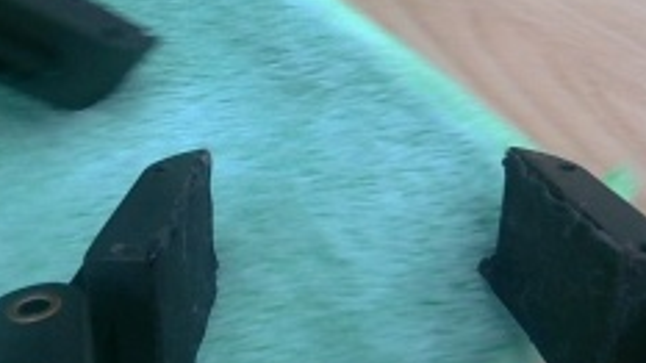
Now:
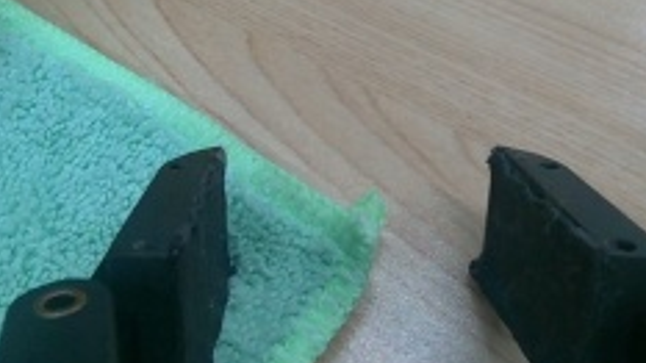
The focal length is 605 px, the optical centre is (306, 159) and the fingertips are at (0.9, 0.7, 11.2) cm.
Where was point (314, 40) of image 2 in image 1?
[537, 27]
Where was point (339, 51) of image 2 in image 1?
[562, 41]
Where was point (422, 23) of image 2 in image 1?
[643, 25]
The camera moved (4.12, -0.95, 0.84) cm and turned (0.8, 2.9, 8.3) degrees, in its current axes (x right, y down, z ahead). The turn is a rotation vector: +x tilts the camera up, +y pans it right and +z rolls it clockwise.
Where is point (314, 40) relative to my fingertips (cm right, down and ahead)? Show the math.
Match in image 1: (537, 27)
Lens distortion: small
Without the rotation = (537, 27) rotated by (-0.8, -2.9, -8.3) degrees = (482, 9)
Parallax in x = 482 - 314 = 168 px
Pixels from centre = 482 - 306 = 176 px
Depth = (focal length · move right - pixels from centre · move ahead) / parallax = (605 · 4.12 - 176 · 0.84) / 168 = (2492.6 - 147.84) / 168 = 2344.76 / 168 = 14.0 cm
Right of the camera = (x - centre x) · depth / focal length = (314 - 306) · 14.0 / 605 = 0.2 cm
Down from the camera = (y - centre y) · depth / focal length = (40 - 159) · 14.0 / 605 = -2.8 cm
From the fingertips = (right, down, depth) - fingertips = (0.2, -2.8, 14.0) - (0.9, 0.7, 11.2) = (-0.7, -3.5, 2.8) cm
Is that point where the fingertips would close? no
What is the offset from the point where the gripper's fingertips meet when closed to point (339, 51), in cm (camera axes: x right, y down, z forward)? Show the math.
Match in image 1: (562, 41)
Lens distortion: small
Without the rotation = (562, 41) rotated by (-0.8, -2.9, -8.3) degrees = (508, 19)
Parallax in x = 508 - 339 = 169 px
Pixels from centre = 508 - 306 = 202 px
Depth = (focal length · move right - pixels from centre · move ahead) / parallax = (605 · 4.12 - 202 · 0.84) / 169 = (2492.6 - 169.68) / 169 = 2322.92 / 169 = 13.7 cm
Right of the camera = (x - centre x) · depth / focal length = (339 - 306) · 13.7 / 605 = 0.7 cm
Down from the camera = (y - centre y) · depth / focal length = (51 - 159) · 13.7 / 605 = -2.4 cm
From the fingertips = (right, down, depth) - fingertips = (0.7, -2.4, 13.7) - (0.9, 0.7, 11.2) = (-0.2, -3.1, 2.5) cm
Is that point where the fingertips would close? no
